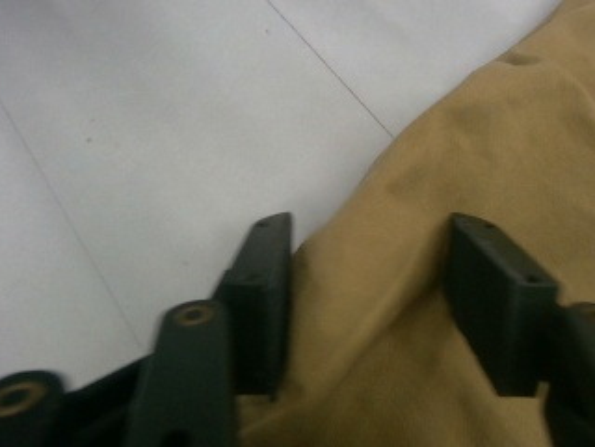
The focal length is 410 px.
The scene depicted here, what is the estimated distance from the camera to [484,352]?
0.071 metres

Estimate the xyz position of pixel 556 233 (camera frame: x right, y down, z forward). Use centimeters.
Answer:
(6.2, 0.2, 9.1)

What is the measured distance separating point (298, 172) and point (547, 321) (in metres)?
0.080

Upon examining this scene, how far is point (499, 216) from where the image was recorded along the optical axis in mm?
94

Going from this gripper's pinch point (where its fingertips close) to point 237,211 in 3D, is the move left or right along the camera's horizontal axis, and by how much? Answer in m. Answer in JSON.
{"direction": "left", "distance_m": 0.036}

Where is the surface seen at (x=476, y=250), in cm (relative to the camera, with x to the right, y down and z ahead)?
(3.5, 0.5, 7.6)

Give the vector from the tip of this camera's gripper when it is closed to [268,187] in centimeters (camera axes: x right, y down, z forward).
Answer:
(-2.7, -1.7, 1.1)

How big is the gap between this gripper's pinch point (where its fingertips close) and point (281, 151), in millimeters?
40

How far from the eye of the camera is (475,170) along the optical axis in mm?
96

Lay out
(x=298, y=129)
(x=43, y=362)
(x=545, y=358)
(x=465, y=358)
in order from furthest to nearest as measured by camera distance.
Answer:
(x=298, y=129)
(x=43, y=362)
(x=465, y=358)
(x=545, y=358)

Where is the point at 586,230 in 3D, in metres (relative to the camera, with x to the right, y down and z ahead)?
(0.069, 0.002, 0.091)

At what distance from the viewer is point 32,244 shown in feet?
0.389

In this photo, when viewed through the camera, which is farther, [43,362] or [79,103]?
[79,103]

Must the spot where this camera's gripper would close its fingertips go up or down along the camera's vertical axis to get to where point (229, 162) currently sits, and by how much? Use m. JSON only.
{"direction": "up", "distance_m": 0.025}

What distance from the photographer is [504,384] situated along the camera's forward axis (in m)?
0.065

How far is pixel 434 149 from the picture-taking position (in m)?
0.097

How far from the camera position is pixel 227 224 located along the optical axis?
0.389 ft

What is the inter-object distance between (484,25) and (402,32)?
1.22 inches

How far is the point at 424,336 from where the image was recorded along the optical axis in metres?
0.086

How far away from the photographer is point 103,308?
112 mm

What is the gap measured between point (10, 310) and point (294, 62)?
0.361 feet

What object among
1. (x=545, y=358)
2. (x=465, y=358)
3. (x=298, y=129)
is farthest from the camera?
(x=298, y=129)

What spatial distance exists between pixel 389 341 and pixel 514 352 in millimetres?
27

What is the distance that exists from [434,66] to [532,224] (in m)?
0.070

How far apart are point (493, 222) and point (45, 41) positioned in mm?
153

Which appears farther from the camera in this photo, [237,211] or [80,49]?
[80,49]

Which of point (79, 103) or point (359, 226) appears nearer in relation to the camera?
point (359, 226)
